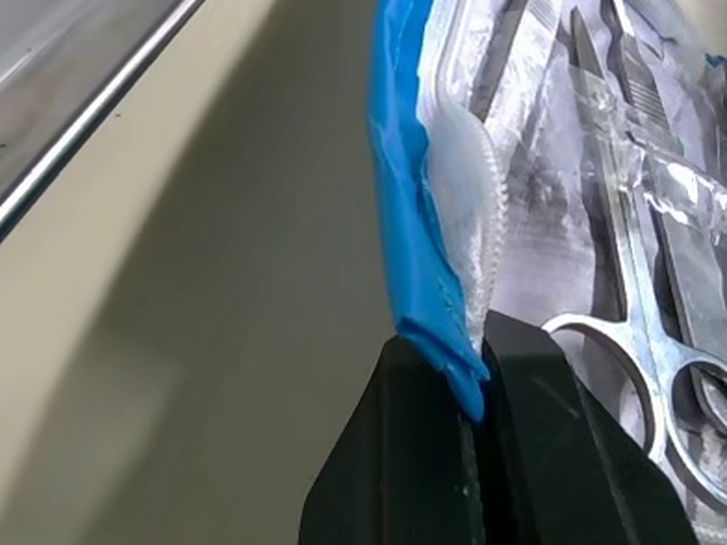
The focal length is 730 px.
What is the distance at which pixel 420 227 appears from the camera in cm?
8.0

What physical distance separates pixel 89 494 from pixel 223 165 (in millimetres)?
60

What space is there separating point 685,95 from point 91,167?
13.1cm

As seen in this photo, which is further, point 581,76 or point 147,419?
point 581,76

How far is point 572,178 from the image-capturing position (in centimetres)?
13.1

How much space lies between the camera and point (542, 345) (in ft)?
0.26

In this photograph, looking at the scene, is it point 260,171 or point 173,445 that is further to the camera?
point 260,171

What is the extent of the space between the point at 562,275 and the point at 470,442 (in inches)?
2.30

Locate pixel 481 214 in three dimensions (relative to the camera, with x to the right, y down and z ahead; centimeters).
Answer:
(1.3, -0.7, 8.2)

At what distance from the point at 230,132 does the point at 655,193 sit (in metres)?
0.08

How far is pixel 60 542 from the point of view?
0.279ft

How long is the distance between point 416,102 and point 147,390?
5.3cm

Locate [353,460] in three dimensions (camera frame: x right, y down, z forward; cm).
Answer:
(-0.1, 1.7, 6.7)

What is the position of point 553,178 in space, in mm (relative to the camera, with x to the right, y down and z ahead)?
(34, -17, 129)

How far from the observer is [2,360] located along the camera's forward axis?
96 mm

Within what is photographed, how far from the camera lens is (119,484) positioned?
0.09 metres

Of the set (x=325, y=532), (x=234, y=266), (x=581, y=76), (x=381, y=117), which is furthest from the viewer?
(x=581, y=76)

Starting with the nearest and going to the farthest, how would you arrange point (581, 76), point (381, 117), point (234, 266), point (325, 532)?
point (325, 532) < point (381, 117) < point (234, 266) < point (581, 76)

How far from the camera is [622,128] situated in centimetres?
14.4

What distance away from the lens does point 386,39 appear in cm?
10.8

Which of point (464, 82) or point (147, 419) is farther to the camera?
point (464, 82)

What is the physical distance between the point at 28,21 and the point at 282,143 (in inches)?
2.16

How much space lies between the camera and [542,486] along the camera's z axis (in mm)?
63
